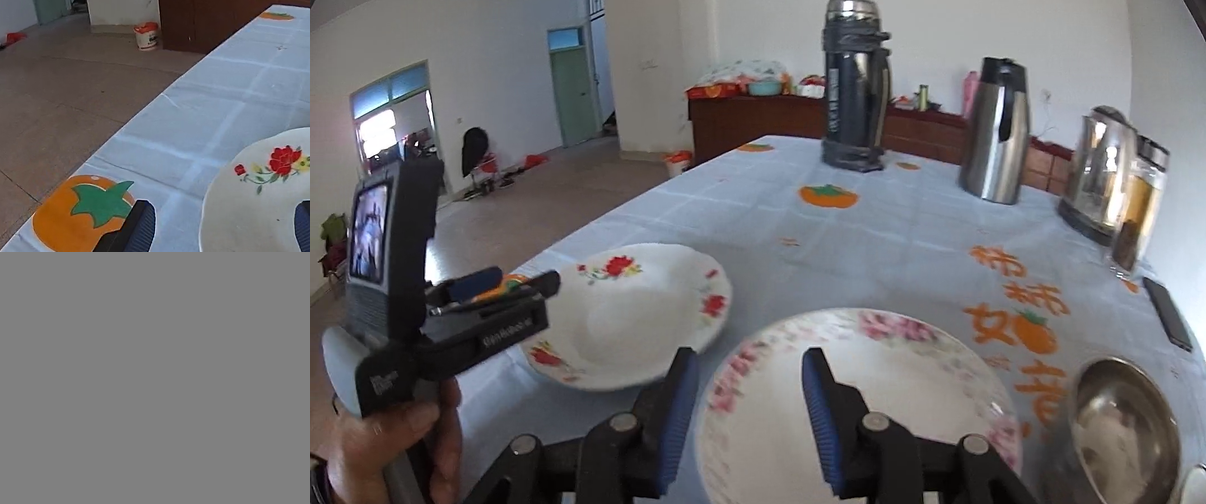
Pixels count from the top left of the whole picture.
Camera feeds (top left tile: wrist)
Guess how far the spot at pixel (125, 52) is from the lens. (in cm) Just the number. 299.0
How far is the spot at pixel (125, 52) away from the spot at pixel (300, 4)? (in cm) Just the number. 179.8
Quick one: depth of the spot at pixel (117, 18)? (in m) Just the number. 3.584
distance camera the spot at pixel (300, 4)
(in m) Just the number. 1.870
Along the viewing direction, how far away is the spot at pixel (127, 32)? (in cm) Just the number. 357.5
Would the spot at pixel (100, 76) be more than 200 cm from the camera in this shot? yes
